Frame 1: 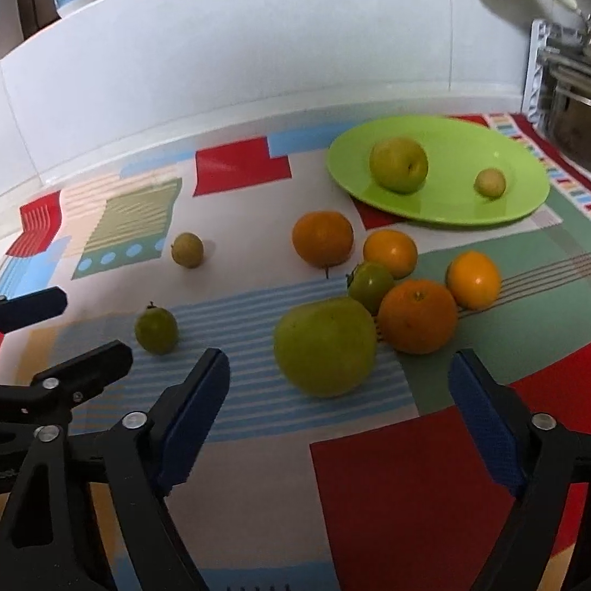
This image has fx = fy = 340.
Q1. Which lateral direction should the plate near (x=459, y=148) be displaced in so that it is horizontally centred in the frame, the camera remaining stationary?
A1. left

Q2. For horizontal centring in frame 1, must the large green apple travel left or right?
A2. left

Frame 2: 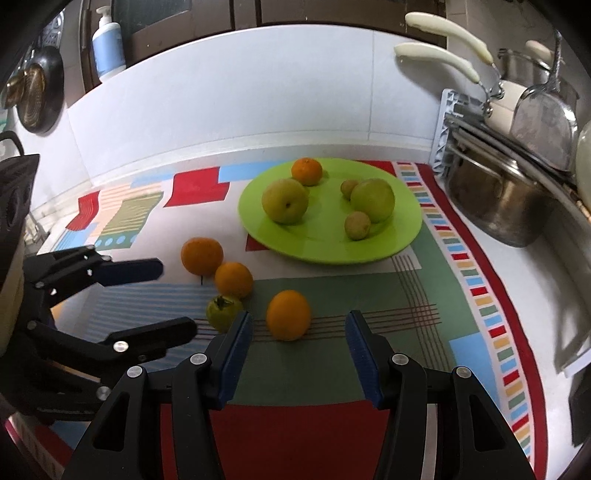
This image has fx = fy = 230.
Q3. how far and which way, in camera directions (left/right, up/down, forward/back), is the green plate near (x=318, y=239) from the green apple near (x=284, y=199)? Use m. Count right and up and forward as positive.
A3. [0.04, -0.04, 0.01]

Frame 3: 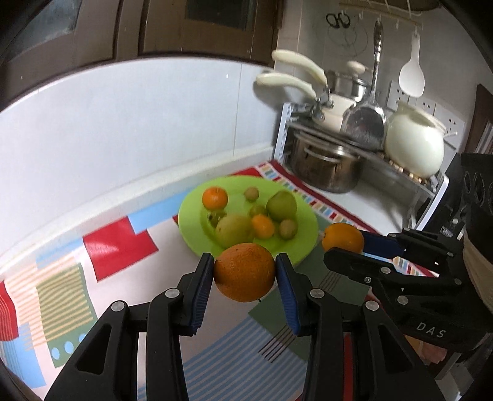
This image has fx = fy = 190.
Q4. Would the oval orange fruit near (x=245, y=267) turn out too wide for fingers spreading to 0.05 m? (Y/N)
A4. N

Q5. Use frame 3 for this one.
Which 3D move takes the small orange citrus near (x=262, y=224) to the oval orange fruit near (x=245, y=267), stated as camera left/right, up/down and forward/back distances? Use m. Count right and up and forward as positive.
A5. [-0.02, -0.01, -0.16]

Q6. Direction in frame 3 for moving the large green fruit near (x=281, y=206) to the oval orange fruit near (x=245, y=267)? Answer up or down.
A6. down

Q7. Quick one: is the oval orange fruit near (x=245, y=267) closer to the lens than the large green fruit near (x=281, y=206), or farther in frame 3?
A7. closer

